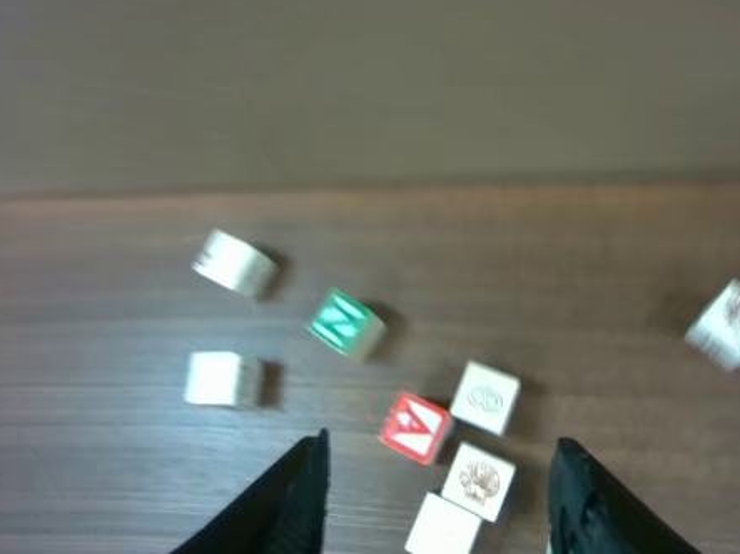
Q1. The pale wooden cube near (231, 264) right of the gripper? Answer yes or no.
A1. No

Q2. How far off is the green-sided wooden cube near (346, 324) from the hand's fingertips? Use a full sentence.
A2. Right now, the green-sided wooden cube near (346, 324) is 241 mm from the gripper tips.

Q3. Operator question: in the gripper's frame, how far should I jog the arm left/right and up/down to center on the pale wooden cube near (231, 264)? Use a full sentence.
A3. To center the pale wooden cube near (231, 264) on the tool axis, the gripper moves 139 mm to the left and 77 mm down.

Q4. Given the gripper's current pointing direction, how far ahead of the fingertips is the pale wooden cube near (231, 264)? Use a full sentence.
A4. To be level with the pale wooden cube near (231, 264), the gripper must still advance 252 mm.

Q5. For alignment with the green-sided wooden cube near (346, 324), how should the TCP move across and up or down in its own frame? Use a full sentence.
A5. The alignment correction needed for the green-sided wooden cube near (346, 324) in the gripper's own frame is 58 mm to the left and 98 mm down.

